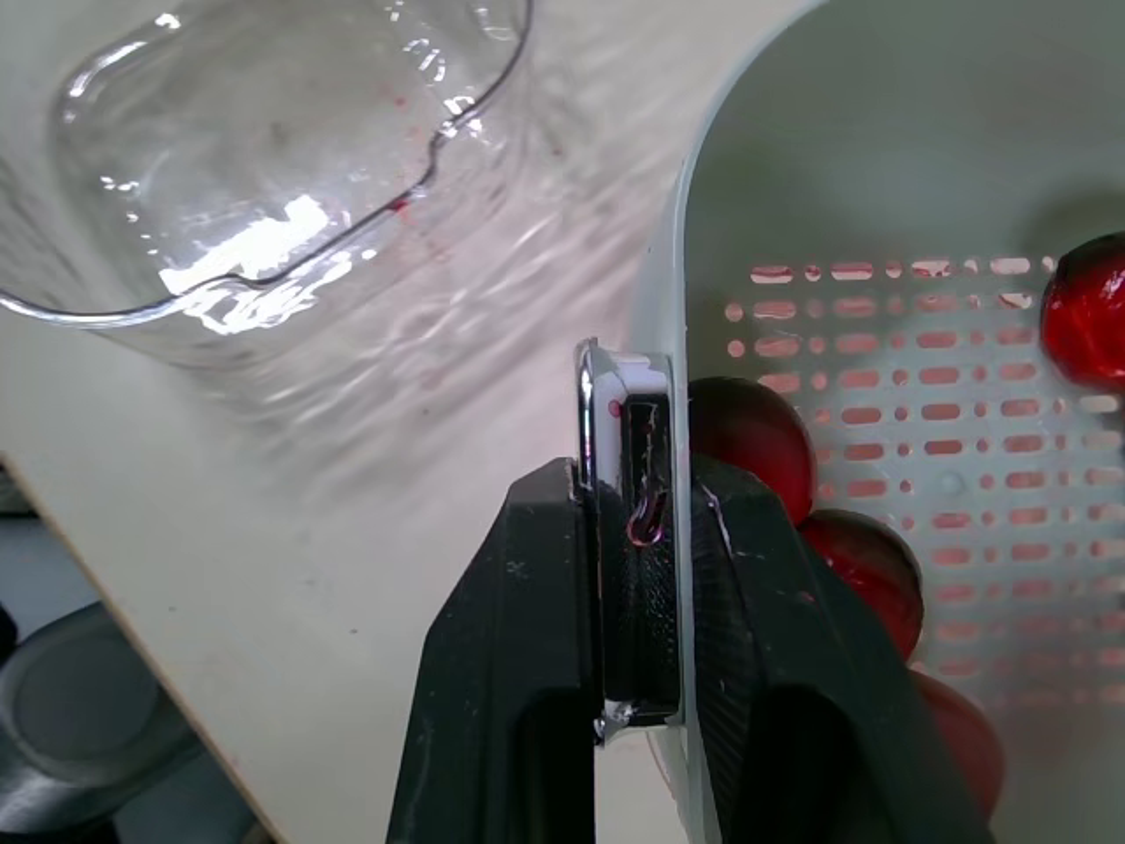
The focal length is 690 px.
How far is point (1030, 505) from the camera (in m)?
0.138
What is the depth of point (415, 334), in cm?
21.7
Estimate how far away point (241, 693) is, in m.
0.198
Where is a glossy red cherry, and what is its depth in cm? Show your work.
Position in the image: (865, 552)
Edges: (830, 511), (922, 621)
Span in the image = √((922 − 830)² + (621 − 511)²) = 143 px
Real span ≈ 2.5 cm
Depth = focal length × real span ÷ span in the image = 690 × 2.5 ÷ 143 = 12.1 cm
